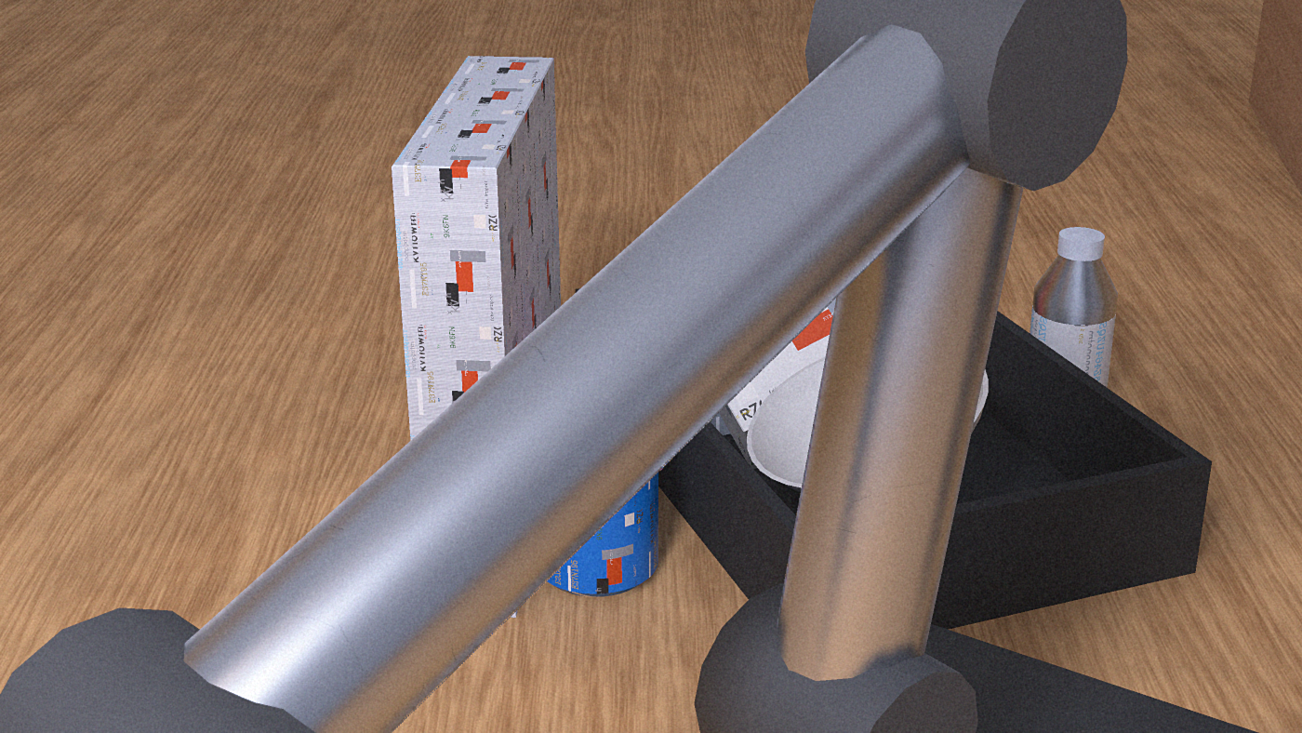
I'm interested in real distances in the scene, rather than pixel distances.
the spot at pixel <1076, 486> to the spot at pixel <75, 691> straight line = 68 cm
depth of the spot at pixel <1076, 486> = 99 cm
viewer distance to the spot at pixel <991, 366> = 121 cm
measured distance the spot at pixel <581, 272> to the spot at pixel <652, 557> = 49 cm
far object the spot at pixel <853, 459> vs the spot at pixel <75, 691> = the spot at pixel <853, 459>
